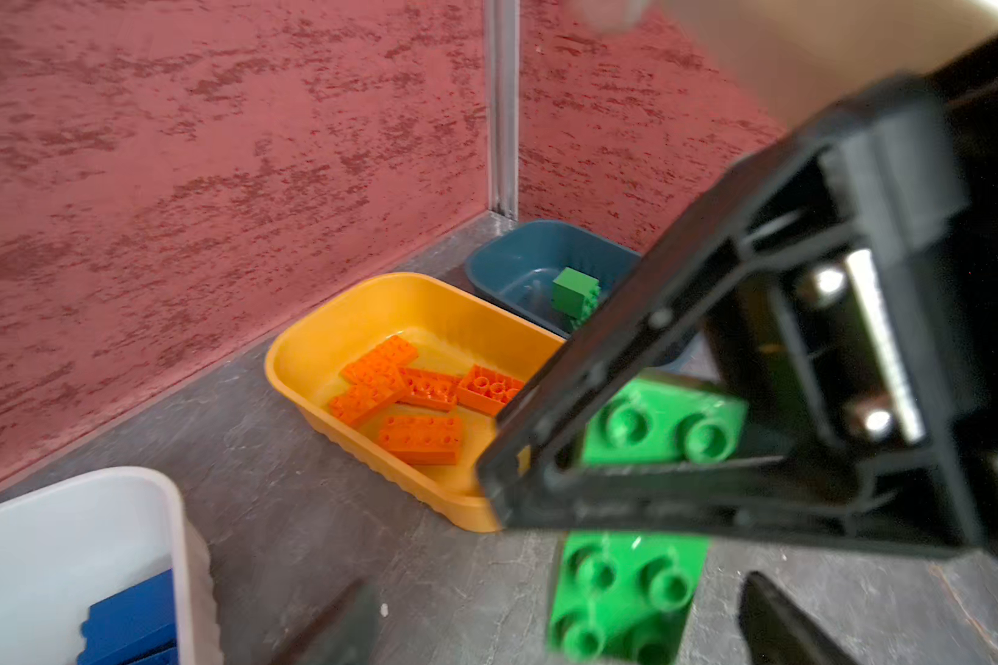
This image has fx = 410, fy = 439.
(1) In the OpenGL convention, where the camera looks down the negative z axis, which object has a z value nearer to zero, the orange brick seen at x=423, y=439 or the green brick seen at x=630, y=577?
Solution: The green brick
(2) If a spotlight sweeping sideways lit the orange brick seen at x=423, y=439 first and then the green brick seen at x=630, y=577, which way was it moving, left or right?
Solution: Right
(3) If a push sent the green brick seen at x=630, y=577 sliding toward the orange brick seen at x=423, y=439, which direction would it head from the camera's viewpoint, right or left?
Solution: Left
